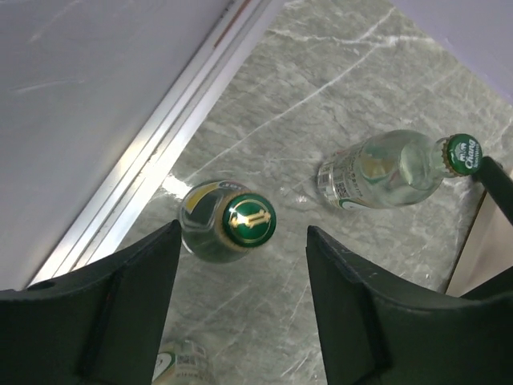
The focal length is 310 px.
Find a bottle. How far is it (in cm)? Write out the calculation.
Position in the image: (397, 168)
Opposite edges: (390, 131), (408, 204)
Size in pixels = √((408 − 390)² + (204 − 131)²) = 75 px
Real size ≈ 5.9 cm
Depth = focal length × real size ÷ size in pixels = 310 × 5.9 ÷ 75 = 24.4 cm
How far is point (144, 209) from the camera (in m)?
0.307
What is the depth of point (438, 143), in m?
0.206
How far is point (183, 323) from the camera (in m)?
0.308
